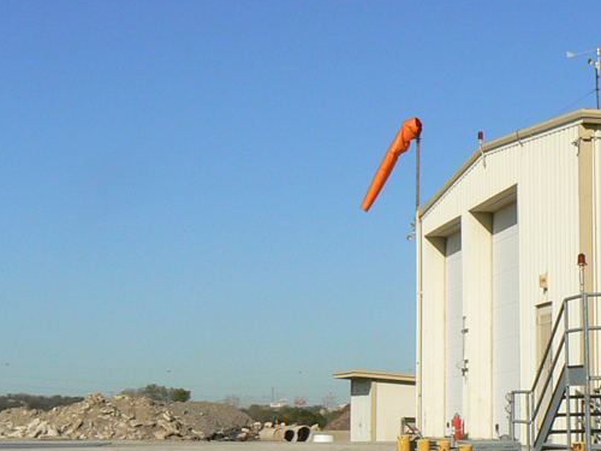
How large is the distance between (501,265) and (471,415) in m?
3.32

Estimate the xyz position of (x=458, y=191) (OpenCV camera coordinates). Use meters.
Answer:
(3.38, -0.72, 26.08)

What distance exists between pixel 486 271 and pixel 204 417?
20.9 meters

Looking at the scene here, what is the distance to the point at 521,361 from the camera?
21789 mm

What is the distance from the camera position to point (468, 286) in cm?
2521

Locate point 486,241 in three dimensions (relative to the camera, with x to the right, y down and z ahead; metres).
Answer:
(3.79, 0.32, 24.82)

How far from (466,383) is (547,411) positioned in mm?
8852

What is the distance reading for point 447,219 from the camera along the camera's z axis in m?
26.9

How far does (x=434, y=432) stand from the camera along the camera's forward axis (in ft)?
92.1

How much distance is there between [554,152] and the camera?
20009 mm

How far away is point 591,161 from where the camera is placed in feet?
62.8

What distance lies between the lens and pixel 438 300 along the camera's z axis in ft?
95.0

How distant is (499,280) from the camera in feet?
79.3

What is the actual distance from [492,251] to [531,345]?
399 cm

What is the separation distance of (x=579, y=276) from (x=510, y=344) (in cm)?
444

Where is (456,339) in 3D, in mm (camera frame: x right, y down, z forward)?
(3497, 2566, 27320)

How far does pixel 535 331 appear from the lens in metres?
20.8

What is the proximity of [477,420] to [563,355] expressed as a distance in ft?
17.6
